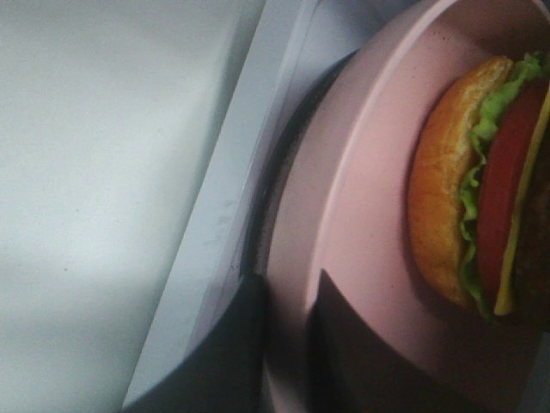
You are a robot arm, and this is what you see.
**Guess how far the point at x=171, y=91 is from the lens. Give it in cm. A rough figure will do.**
20 centimetres

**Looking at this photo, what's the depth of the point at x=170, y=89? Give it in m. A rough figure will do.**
0.20 metres

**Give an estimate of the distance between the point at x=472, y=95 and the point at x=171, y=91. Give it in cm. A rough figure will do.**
13 centimetres

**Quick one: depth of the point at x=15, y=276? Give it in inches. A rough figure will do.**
6 inches

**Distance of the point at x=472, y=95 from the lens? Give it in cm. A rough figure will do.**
16 centimetres

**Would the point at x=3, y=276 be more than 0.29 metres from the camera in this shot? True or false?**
False

